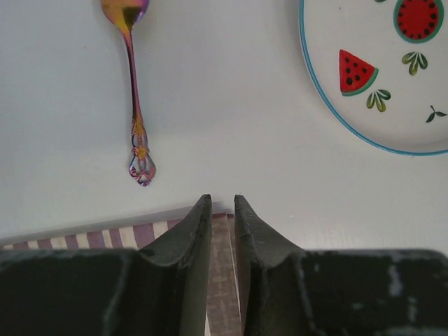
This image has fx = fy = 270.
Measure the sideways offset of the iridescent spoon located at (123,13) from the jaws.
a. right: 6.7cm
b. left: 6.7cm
b

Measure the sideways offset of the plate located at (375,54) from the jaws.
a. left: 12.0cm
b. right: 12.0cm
b

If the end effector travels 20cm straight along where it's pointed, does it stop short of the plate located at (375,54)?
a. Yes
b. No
b

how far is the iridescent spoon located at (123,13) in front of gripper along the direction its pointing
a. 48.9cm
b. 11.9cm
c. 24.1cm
b

